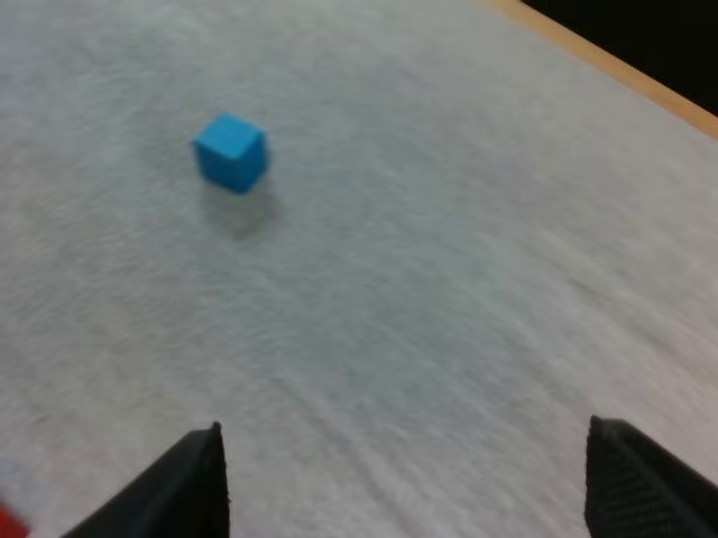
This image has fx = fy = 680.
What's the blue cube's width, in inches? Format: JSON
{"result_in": 2.3}
